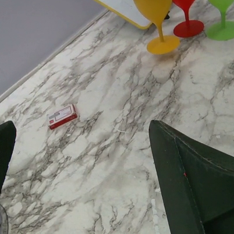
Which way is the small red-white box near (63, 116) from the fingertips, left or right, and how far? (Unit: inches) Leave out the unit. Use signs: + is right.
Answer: -2.4
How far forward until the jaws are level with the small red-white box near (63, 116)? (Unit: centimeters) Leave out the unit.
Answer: 22.0
